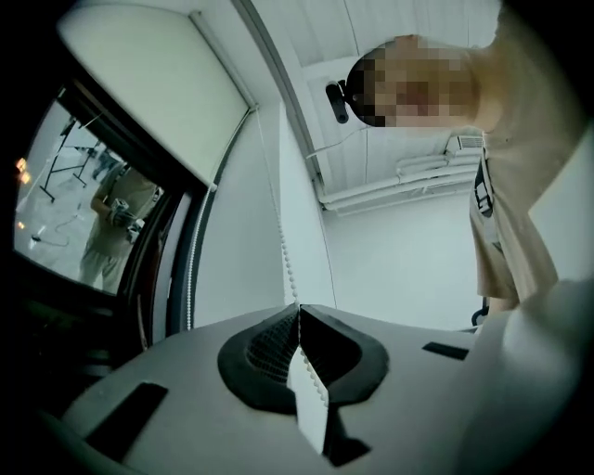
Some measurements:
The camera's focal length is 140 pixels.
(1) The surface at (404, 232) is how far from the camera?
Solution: About 5.1ft
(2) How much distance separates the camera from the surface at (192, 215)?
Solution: About 1.1ft
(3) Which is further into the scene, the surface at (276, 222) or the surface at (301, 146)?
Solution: The surface at (301, 146)
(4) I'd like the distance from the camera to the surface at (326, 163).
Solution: About 4.5ft
